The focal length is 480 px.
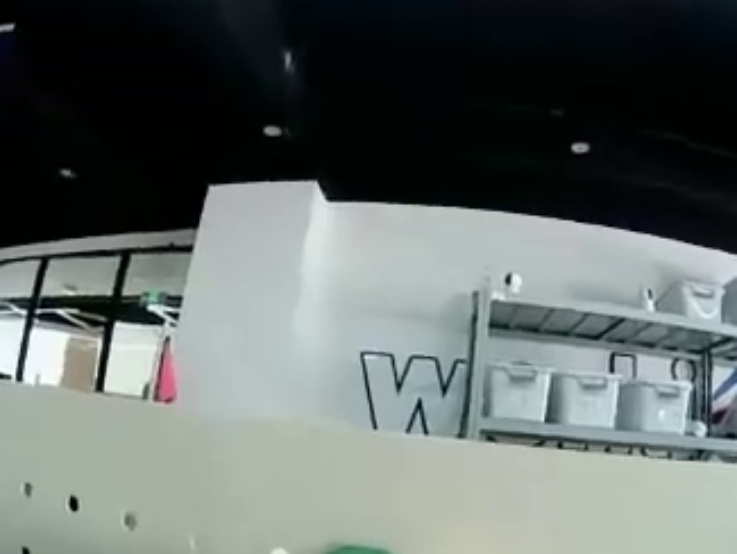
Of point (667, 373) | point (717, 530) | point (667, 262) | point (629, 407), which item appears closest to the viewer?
point (717, 530)

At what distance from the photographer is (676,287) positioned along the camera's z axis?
2.241m

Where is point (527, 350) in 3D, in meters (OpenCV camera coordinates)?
(0.906, 0.391, 2.616)

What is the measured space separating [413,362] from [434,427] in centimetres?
38.6

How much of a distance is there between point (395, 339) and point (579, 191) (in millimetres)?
1451

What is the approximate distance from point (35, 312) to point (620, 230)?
4827 mm

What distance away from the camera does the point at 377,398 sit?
2615 mm

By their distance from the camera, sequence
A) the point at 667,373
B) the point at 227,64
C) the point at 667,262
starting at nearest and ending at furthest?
the point at 227,64 < the point at 667,373 < the point at 667,262

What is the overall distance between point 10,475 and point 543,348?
9.001 ft

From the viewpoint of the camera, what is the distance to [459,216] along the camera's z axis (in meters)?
2.946

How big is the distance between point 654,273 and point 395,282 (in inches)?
64.37

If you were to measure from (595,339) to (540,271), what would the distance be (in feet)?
1.676

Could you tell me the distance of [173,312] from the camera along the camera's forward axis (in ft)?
11.551

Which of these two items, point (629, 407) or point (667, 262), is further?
point (667, 262)

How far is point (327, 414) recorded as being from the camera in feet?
8.591

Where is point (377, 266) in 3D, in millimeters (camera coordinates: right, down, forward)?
(55, -62, 2897)

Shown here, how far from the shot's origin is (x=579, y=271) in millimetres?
2715

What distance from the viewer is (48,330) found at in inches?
145.08

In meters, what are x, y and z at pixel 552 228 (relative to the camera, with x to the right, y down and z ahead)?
(1.127, -0.343, 2.838)

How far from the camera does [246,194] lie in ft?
9.674

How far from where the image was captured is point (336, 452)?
0.388 ft

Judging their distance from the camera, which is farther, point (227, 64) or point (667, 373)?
point (667, 373)
